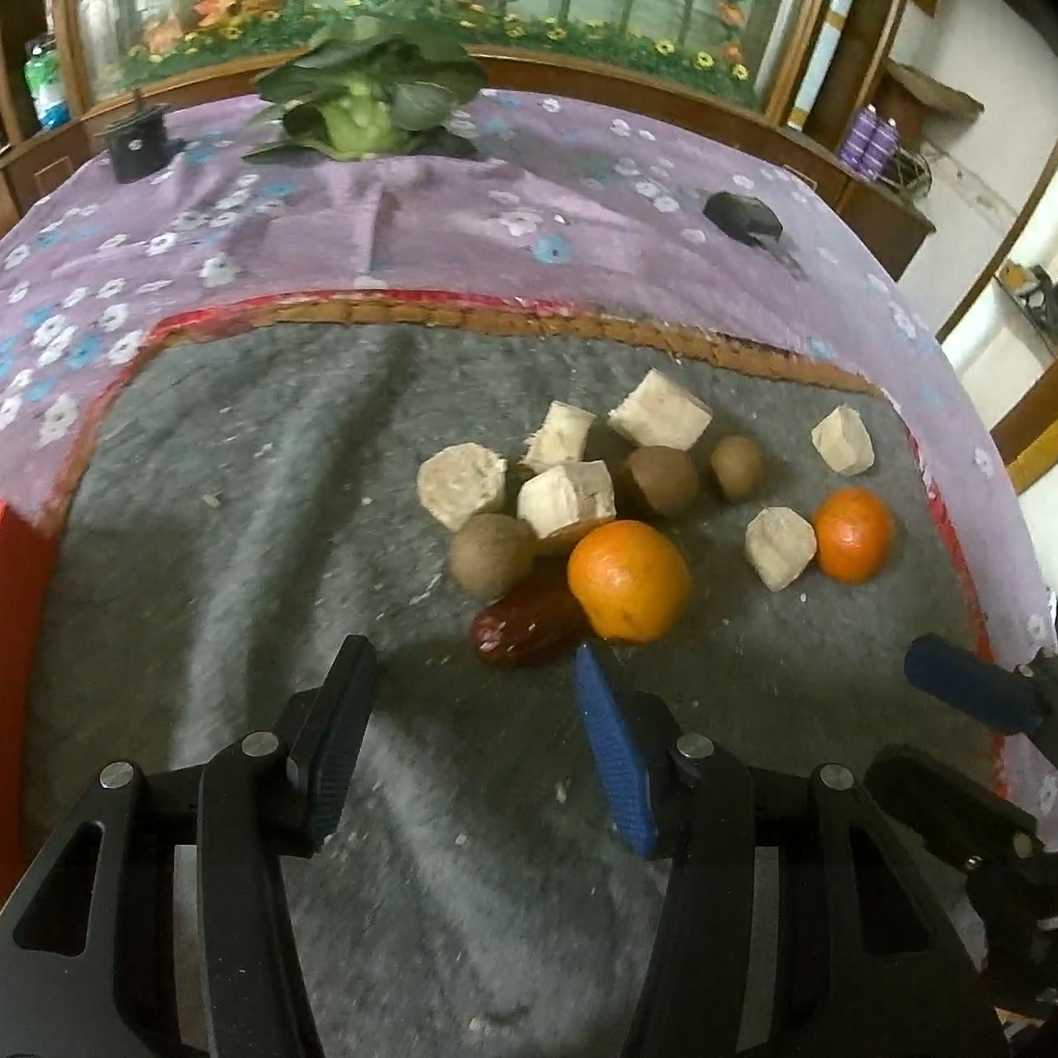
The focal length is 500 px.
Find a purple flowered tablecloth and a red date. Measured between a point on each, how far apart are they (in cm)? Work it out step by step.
Purple flowered tablecloth: pixel (318, 212), depth ~ 23.3 cm
Red date: pixel (530, 629), depth ~ 12.0 cm
Difference across the image ~ 22.9 cm
Depth difference = 23.3 - 12.0 = 11.3 cm
Straight-line distance = sqrt(difference across the image**2 + depth difference**2) = sqrt(22.9**2 + 11.3**2) = 25.5 cm
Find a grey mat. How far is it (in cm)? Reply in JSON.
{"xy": [253, 570], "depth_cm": 12.9}
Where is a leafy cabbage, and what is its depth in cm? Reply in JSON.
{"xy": [367, 107], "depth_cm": 22.8}
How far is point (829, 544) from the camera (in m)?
0.139
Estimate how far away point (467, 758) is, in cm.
11.5
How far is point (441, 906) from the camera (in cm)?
9.6
